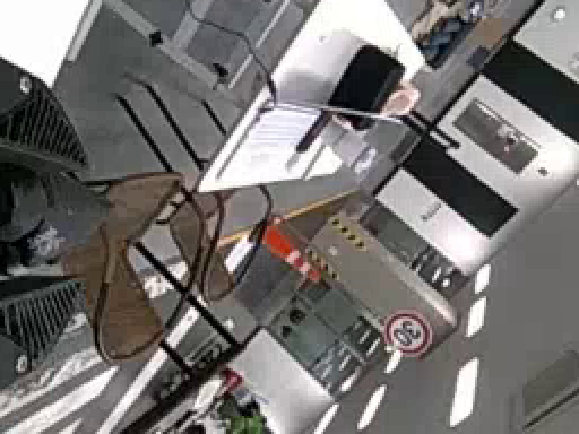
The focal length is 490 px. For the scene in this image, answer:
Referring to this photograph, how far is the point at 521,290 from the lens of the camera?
6.55 m

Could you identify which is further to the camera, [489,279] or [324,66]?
[489,279]

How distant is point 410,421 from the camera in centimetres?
579.6

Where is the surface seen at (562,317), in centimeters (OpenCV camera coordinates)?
(253.6, 94.8, 482.9)

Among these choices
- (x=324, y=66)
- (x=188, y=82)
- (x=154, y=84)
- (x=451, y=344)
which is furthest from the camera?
(x=451, y=344)

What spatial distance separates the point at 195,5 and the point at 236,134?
0.40 m

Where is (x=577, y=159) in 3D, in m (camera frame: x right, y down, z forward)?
(4.884, -0.986, 8.856)

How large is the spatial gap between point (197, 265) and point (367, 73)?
0.94m

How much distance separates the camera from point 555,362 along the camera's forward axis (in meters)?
4.16

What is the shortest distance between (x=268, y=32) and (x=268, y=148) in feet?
4.30

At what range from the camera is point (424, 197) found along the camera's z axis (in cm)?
989.9

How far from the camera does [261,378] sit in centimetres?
880.4

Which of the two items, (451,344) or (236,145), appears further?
(451,344)

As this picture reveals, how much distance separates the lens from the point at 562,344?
4378 millimetres

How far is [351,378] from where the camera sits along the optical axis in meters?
10.42

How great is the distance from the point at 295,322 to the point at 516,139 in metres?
5.68

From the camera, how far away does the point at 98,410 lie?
15.407 ft

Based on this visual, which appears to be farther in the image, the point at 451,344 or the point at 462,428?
the point at 451,344

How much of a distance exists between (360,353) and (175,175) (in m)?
9.73

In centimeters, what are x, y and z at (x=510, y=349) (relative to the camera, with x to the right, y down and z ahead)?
(223.6, 135.8, 521.8)

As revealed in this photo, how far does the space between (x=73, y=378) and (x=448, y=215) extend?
781.2 centimetres

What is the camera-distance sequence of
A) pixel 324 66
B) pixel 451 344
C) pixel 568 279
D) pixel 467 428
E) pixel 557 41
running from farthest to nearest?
pixel 557 41
pixel 451 344
pixel 568 279
pixel 467 428
pixel 324 66

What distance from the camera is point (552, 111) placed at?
29.205ft
